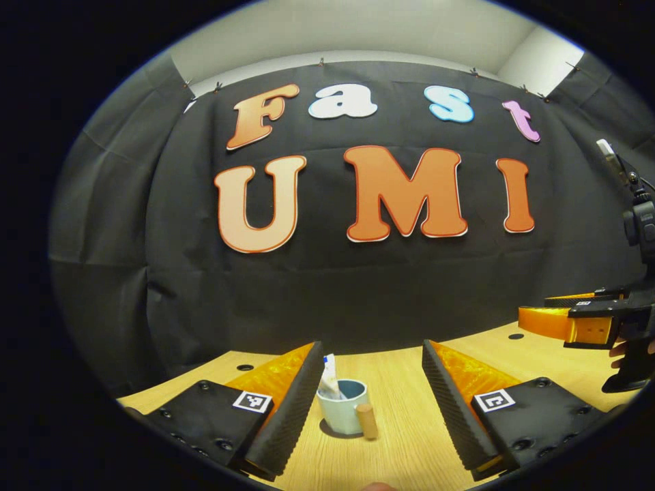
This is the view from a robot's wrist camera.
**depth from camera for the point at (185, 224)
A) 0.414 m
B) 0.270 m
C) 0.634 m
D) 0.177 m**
C

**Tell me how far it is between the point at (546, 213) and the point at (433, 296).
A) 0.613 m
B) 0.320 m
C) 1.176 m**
A

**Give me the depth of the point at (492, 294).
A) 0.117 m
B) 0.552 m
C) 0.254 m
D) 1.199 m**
B

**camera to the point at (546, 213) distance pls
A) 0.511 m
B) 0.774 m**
A

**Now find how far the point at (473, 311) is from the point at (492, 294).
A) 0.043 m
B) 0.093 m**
B

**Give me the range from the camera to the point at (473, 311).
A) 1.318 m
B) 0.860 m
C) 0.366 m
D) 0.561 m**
D

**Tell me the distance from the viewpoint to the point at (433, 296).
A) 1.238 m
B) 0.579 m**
B

